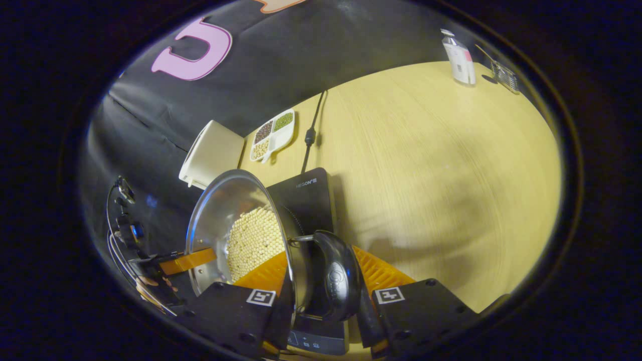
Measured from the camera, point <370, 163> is 211 mm away.
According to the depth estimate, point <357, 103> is 282 mm from the camera.
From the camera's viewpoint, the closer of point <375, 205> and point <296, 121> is point <375, 205>.
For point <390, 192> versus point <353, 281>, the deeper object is point <390, 192>.
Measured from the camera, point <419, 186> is 160 mm away.
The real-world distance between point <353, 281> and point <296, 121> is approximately 383 mm.
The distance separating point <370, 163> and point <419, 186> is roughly 76 mm.
